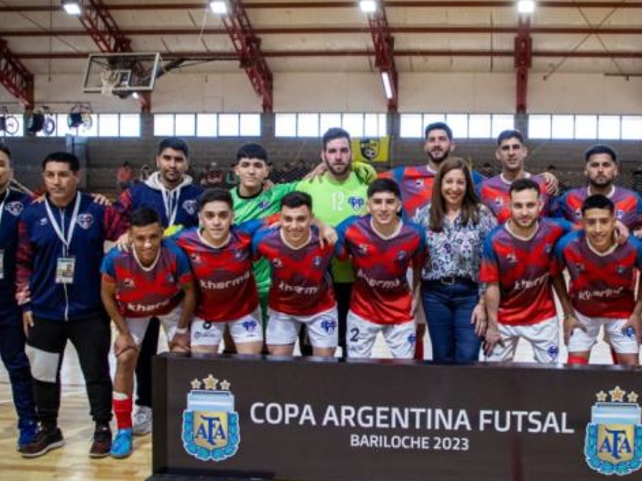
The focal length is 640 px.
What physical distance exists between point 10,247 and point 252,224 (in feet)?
5.41

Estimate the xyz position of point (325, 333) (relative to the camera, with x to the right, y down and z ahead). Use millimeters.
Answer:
(36, 636, 4402)

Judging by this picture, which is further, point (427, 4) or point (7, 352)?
point (427, 4)

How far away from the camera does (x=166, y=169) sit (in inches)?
190

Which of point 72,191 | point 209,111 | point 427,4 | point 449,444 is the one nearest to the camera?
point 449,444

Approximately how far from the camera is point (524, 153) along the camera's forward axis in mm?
4498

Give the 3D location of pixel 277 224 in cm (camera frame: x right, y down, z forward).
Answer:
(-28, -11, 430)

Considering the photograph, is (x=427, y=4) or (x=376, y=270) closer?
(x=376, y=270)

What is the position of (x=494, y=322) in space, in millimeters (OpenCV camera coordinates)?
(1128, 533, 4046)

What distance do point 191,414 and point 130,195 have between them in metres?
1.82

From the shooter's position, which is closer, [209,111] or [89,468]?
[89,468]

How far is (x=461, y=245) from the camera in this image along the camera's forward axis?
13.8 ft

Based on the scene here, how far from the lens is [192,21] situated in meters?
21.4

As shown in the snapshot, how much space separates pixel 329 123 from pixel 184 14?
19.7ft

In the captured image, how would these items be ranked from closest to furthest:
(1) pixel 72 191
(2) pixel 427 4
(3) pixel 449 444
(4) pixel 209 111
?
(3) pixel 449 444 → (1) pixel 72 191 → (2) pixel 427 4 → (4) pixel 209 111

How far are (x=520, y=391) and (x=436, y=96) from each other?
19826mm

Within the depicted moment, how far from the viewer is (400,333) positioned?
4.28 m

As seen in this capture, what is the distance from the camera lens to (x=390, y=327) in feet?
14.1

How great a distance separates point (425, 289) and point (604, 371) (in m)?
1.31

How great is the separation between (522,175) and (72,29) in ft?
70.0

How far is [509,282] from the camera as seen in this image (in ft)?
13.5

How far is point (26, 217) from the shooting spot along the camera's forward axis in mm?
4554

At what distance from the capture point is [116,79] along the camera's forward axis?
59.2ft
